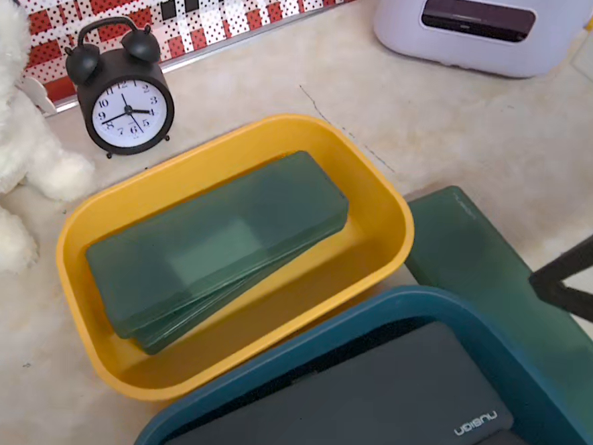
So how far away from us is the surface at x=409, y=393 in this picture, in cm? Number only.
28.1

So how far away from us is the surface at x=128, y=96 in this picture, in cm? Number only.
40.4

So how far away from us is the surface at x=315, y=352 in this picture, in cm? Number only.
29.4

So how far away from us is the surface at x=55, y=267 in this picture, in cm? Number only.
36.1

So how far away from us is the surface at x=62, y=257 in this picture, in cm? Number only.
29.5

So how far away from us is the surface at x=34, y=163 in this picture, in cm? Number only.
35.0

